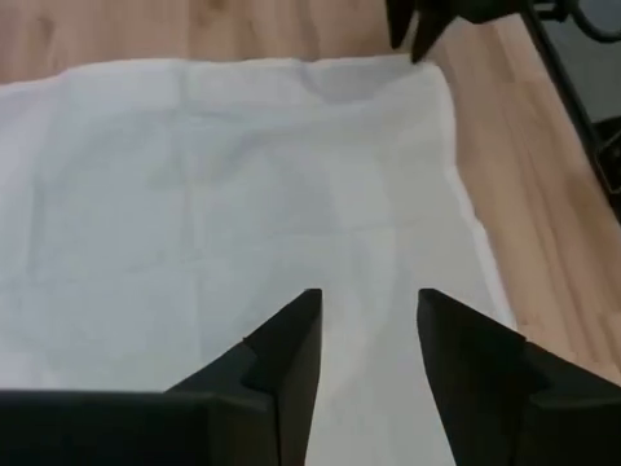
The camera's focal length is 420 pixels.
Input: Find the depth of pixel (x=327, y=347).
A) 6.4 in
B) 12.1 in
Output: B
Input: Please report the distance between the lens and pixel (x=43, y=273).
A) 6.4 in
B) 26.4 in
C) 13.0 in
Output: C
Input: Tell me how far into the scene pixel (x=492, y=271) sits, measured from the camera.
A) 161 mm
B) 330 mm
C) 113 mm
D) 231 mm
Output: B
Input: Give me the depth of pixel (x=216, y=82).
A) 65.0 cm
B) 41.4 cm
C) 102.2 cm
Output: B
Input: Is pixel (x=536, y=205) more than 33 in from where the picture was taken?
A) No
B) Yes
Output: A
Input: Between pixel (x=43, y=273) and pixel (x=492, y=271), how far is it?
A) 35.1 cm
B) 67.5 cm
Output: A
